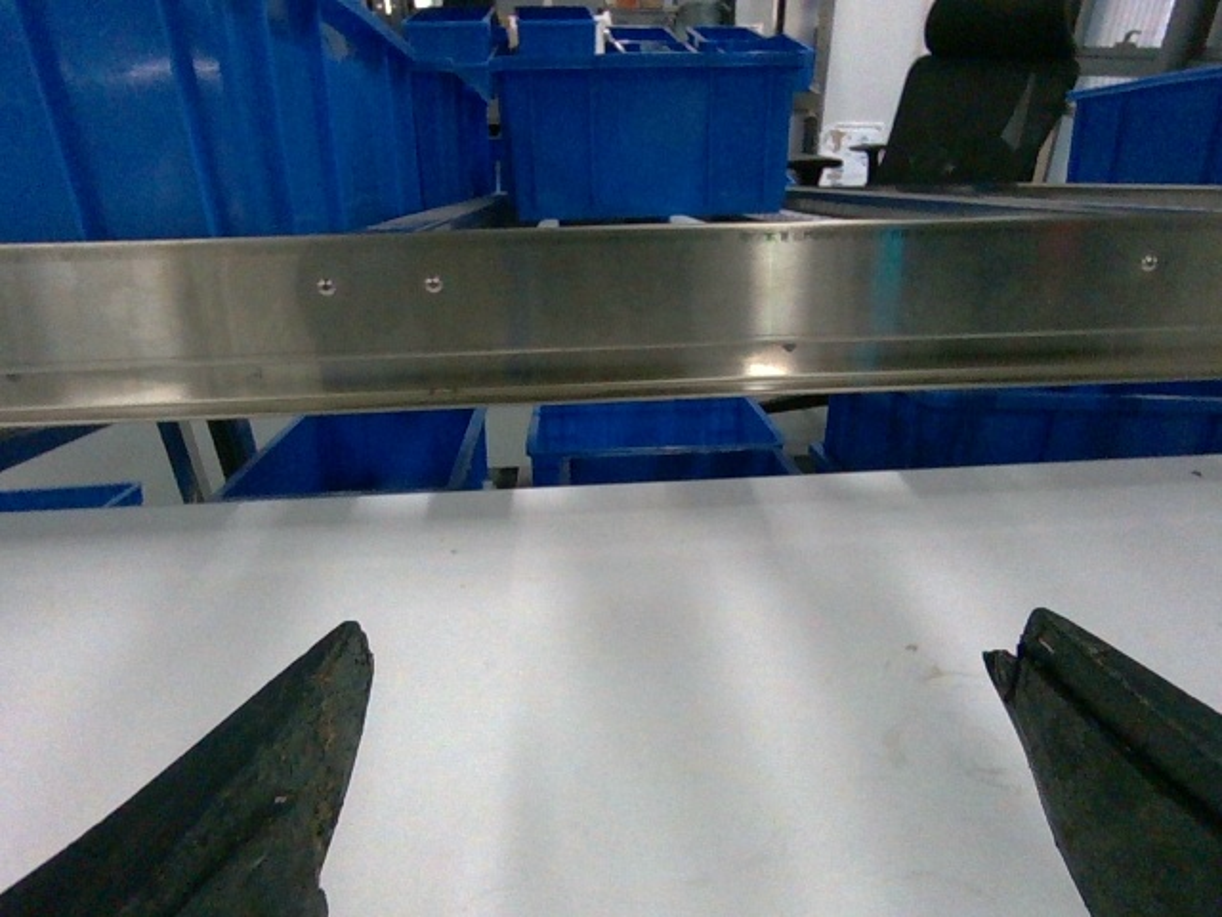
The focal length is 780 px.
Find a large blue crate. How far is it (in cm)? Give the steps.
Pixel: (646, 128)
Opposite edges: (502, 126), (788, 120)
Size in the image = sqrt((788 - 502)^2 + (126 - 120)^2) = 286 px
True size ≈ 31.1 cm
Distance = focal length * true size / size in the image = 780 * 31.1 / 286 = 84.8 cm
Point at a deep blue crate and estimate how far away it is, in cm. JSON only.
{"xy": [1152, 128], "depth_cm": 108.3}
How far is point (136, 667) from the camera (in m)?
0.39
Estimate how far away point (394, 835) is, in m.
0.30
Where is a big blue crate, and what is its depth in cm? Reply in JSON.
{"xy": [631, 425], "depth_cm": 144.1}
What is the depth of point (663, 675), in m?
0.38
